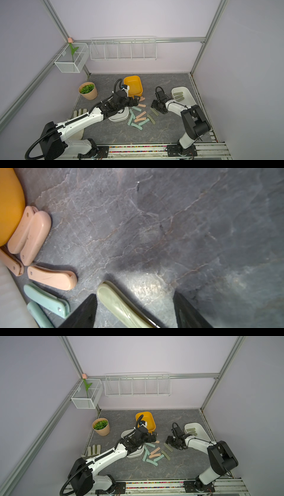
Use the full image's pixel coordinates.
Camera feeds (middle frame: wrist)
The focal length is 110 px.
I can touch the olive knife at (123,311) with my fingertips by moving 1.2 cm to the left, 2.2 cm down and 0.4 cm forward.
